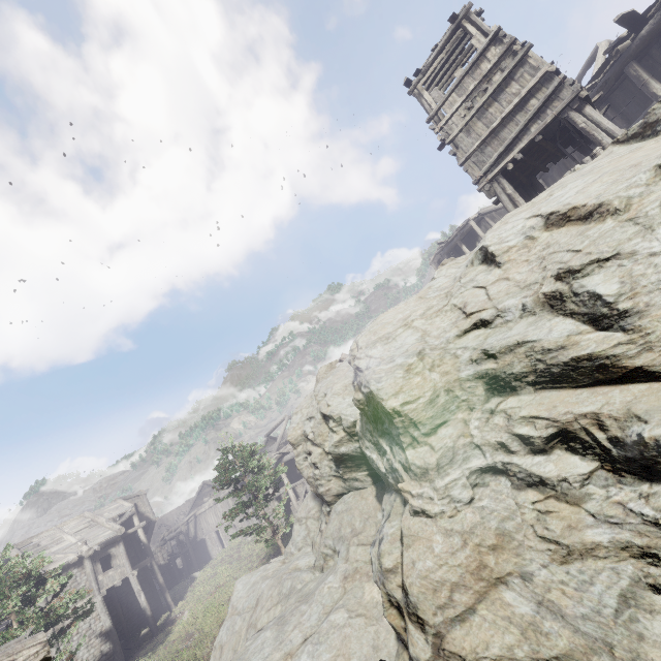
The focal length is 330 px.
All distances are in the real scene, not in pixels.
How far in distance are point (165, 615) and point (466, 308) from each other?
3530cm

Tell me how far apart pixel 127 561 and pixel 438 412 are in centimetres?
2986

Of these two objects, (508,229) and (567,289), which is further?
(508,229)

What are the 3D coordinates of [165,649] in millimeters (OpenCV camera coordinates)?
(-9190, 17775, 18438)

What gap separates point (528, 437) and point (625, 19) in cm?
1744

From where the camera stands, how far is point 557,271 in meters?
4.43

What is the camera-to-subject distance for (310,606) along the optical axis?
7.51 meters

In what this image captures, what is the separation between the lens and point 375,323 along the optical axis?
23.9 feet

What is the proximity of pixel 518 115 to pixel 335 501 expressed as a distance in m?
14.5

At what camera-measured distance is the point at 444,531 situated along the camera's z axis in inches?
176

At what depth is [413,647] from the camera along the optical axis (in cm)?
421

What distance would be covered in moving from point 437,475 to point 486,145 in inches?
490

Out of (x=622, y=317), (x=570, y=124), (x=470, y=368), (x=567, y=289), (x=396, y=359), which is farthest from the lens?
(x=570, y=124)

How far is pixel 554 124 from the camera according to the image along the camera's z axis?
43.8 ft

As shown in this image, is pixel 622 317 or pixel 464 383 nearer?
pixel 622 317

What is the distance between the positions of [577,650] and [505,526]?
116cm

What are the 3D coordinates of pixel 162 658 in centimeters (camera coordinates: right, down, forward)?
(-865, 1690, 1703)

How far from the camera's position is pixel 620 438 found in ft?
11.9

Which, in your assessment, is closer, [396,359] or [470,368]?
[470,368]

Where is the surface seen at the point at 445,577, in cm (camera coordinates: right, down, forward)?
(145, 313, 418)

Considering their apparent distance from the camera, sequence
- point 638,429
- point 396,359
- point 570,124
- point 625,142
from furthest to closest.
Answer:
point 570,124
point 625,142
point 396,359
point 638,429

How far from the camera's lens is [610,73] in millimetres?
13766

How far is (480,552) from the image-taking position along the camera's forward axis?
4.16 m
